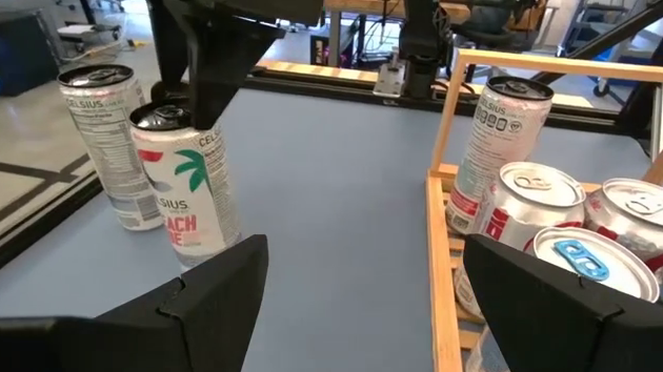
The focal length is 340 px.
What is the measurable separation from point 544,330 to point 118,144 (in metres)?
0.332

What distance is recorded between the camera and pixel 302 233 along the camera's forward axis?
0.372 metres

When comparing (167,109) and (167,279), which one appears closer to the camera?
(167,109)

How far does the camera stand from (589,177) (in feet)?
1.617

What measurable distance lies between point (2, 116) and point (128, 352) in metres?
3.313

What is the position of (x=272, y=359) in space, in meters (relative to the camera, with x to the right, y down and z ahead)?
(-0.045, 0.133, 0.258)

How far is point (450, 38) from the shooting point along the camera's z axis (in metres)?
0.599

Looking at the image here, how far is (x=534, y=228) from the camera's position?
0.223 metres

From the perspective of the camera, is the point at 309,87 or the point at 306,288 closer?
the point at 306,288

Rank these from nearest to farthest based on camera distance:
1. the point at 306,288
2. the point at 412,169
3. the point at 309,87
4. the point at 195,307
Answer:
the point at 195,307, the point at 306,288, the point at 412,169, the point at 309,87

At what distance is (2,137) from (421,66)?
107.87 inches

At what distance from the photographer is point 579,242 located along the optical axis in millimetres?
175

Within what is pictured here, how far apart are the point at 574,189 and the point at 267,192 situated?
12.46 inches

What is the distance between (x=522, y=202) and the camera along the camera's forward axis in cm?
22.6

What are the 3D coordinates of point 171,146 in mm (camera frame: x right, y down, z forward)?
(-100, -25, 212)

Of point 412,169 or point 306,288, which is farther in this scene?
point 412,169

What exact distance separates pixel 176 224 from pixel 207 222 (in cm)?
2.2

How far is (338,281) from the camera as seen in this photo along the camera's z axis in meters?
0.322

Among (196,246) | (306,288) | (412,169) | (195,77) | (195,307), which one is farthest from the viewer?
(412,169)

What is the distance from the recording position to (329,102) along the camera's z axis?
669mm

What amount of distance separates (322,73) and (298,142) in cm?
32.9

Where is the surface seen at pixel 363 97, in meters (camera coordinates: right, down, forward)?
(0.064, -0.179, 0.687)

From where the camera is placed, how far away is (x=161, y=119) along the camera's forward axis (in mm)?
220
